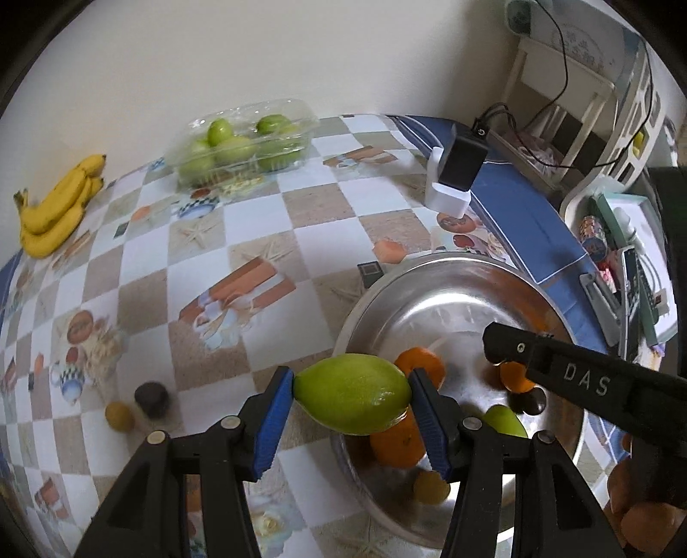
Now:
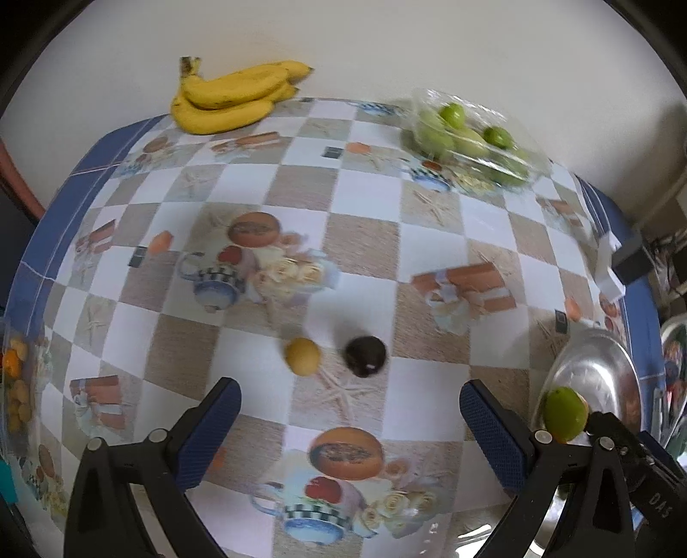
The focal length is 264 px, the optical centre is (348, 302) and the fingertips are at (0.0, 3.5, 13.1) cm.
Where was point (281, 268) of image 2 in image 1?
[97, 351]
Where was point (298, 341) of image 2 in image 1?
[111, 406]
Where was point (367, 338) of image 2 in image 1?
[142, 386]
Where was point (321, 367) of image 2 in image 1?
[136, 420]
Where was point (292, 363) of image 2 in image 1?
[115, 425]
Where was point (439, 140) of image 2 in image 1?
[198, 166]
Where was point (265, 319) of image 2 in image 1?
[99, 396]
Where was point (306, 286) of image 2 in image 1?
[112, 358]
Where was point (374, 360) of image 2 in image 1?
[158, 401]
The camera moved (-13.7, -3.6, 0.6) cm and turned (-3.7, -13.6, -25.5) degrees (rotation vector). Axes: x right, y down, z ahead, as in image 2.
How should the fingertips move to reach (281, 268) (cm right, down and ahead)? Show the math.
Same point in image 1: (97, 351)
Lens distortion: too large to triangulate
Estimated depth ≈ 21.1 cm
Right of the camera ≈ -5.5 cm
Down from the camera ≈ -2.8 cm
From the fingertips = (right, down, depth) − fingertips = (-5.5, -2.8, 21.1) − (0.0, 3.5, 13.1) = (-5.5, -6.3, 8.0) cm
Between the fingers? no
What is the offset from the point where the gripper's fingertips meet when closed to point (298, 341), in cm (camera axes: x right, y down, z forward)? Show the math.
Same point in image 1: (111, 406)
Lens distortion: too large to triangulate
Estimated depth ≈ 17.2 cm
Right of the camera = (x − centre x) × depth ÷ focal length = (298 − 348) × 17.2 ÷ 264 = -3.3 cm
Down from the camera = (y − centre y) × depth ÷ focal length = (341 − 302) × 17.2 ÷ 264 = 2.5 cm
From the fingertips = (right, down, depth) − fingertips = (-3.3, 2.5, 17.2) − (0.0, 3.5, 13.1) = (-3.3, -1.0, 4.1) cm
Between the fingers? no
